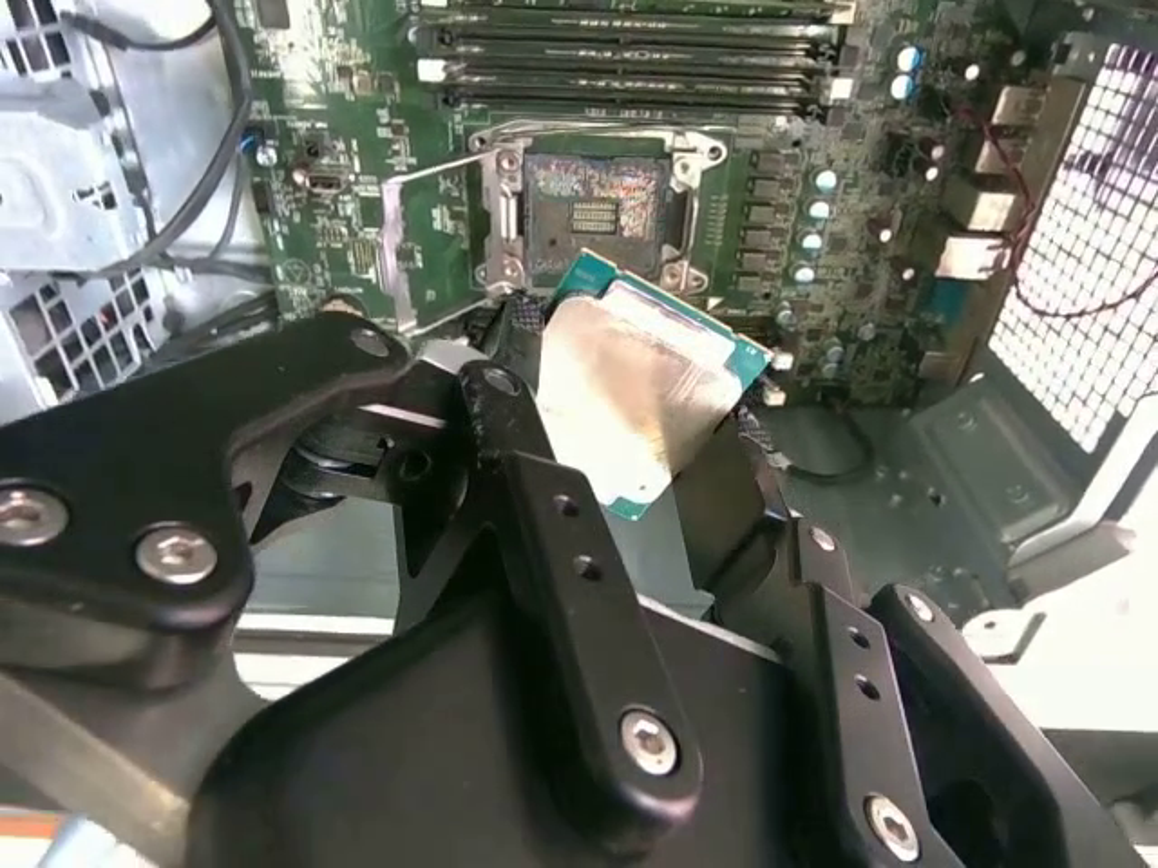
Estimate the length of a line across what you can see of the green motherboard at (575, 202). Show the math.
Actual size ≈ 28.3 cm
Endpoints: (256, 202), (936, 202)
Size in pixels = 936 − 256 = 680 px
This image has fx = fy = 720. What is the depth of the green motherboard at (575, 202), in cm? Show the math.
Distance = focal length × actual size / size in pixels = 720 × 28.3 / 680 = 30.0 cm
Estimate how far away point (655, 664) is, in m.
0.070
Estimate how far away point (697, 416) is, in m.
0.148
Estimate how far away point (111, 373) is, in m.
0.307
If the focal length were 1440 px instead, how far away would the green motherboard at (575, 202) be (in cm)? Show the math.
Distance = focal length × actual size / size in pixels = 1440 × 28.3 / 680 = 59.9 cm
